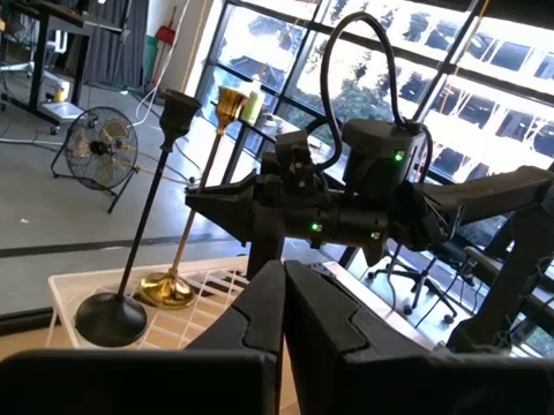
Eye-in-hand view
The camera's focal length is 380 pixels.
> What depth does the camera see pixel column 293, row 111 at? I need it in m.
Approximately 4.27 m.
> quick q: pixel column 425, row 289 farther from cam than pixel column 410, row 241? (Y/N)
Y.
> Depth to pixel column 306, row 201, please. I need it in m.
Approximately 0.38 m.
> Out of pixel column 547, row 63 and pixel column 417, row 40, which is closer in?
Pixel column 547, row 63.
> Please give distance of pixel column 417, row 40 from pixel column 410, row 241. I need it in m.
Approximately 3.64 m.
